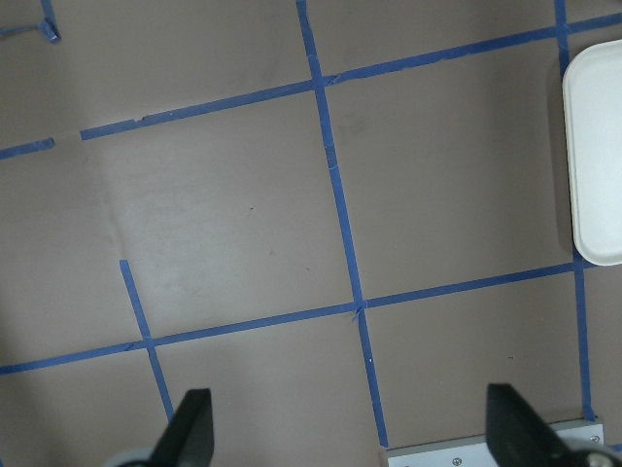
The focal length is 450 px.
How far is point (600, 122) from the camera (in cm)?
44.6
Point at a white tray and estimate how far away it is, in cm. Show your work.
Position in the image: (593, 80)
Endpoints: (592, 47), (592, 262)
Size in pixels = 262 - 47 = 215 px
True size ≈ 21.7 cm
Depth = focal length * true size / size in pixels = 450 * 21.7 / 215 = 45.4 cm
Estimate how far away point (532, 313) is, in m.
0.498
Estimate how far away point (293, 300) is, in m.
0.502
